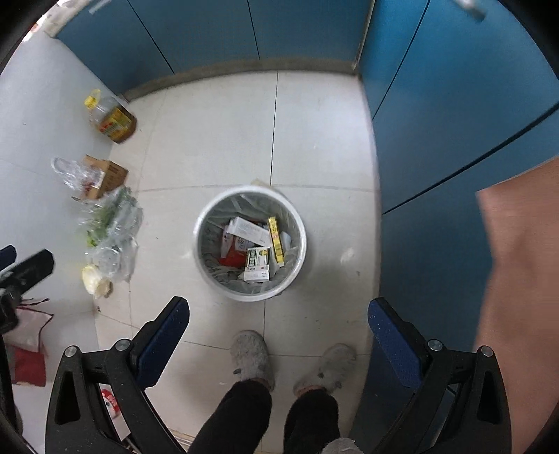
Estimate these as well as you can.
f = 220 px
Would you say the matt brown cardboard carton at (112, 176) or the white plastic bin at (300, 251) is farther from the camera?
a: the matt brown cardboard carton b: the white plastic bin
a
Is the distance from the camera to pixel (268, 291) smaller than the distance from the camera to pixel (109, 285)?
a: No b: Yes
b
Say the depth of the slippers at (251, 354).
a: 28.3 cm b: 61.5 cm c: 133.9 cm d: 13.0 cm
b
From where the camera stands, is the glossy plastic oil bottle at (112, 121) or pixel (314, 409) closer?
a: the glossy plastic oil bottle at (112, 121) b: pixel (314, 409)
b
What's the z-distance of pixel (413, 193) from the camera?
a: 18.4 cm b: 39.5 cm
b
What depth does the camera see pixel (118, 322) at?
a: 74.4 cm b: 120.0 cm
a
